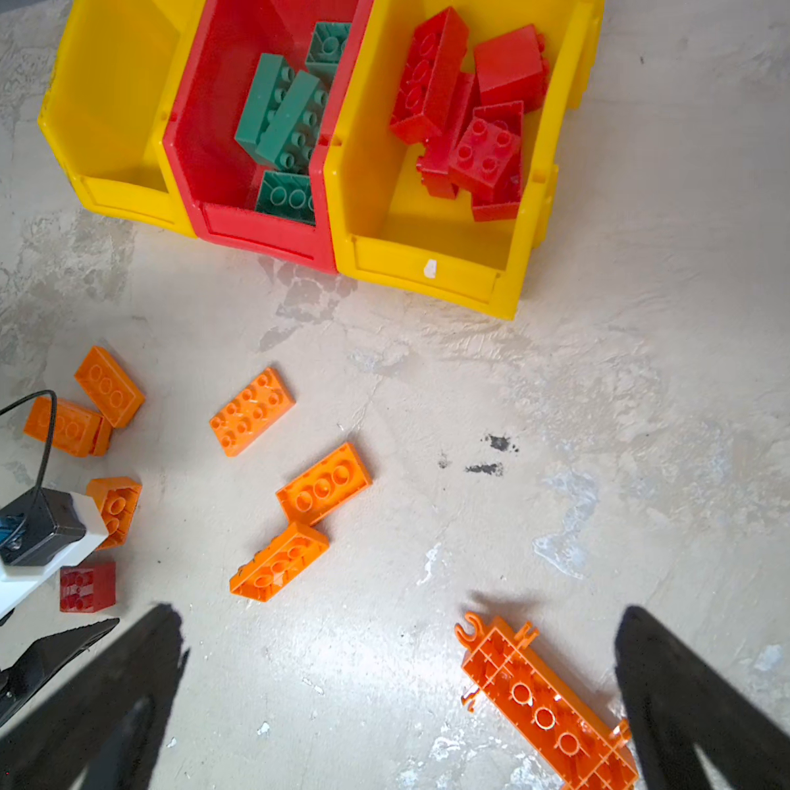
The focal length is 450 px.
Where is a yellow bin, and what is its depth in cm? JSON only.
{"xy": [376, 199], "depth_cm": 29.7}
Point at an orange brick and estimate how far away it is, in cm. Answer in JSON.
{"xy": [105, 382], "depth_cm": 36.9}
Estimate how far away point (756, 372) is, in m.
0.252
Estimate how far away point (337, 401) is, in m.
0.322
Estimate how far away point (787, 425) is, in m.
0.246
